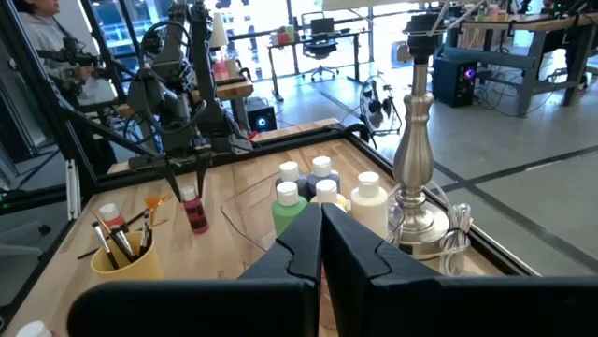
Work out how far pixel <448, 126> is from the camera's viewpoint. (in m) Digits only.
2.90
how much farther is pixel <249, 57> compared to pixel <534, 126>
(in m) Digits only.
0.88
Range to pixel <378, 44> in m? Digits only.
4.62
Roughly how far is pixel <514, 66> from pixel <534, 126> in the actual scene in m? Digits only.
0.58
